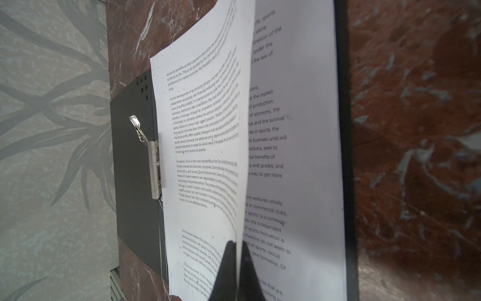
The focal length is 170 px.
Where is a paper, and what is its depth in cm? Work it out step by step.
Position in the image: (294, 215)
Edge pixels: (249, 151), (340, 149)
Span in the image = √((340 - 249)² + (151 - 149)²) = 91 px
Real span ≈ 6.4 cm
Distance from the camera = focal length × real span / span in the image = 170 × 6.4 / 91 = 12.0 cm
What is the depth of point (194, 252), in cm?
20.0
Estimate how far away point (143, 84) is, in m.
0.278
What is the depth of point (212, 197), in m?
0.177
